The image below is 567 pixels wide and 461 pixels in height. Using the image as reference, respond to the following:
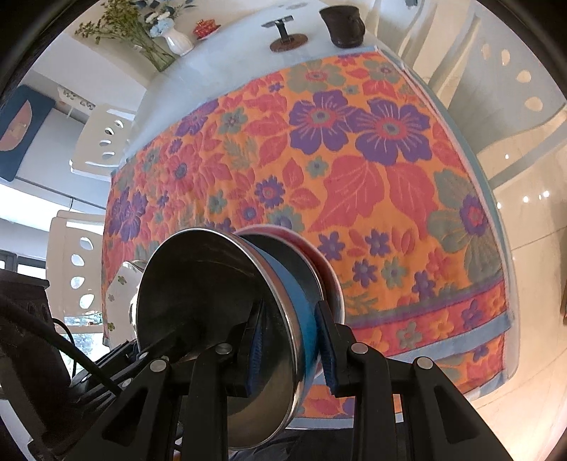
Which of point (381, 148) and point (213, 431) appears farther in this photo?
point (381, 148)

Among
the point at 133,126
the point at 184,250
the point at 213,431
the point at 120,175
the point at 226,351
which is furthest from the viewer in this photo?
the point at 133,126

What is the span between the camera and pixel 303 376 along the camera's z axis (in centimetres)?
7.7

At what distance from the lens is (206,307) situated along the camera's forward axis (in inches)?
5.74

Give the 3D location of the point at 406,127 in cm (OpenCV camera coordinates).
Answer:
(15.3, -15.6, 21.2)

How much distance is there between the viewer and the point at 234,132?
0.309 meters

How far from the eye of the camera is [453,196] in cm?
18.3

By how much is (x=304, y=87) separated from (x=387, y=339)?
369mm

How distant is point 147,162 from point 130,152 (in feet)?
0.588

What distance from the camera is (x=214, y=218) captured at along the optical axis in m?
0.289

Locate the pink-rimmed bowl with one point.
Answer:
[316, 254]

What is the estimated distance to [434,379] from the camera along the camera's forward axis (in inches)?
2.11

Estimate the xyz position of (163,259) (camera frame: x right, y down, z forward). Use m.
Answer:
(-0.077, 0.005, 0.122)

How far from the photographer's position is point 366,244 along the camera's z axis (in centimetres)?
21.4

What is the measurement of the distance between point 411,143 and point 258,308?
25.2cm

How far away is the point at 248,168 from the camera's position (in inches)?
11.16

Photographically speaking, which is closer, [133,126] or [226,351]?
[226,351]

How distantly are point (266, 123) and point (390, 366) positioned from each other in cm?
33.1
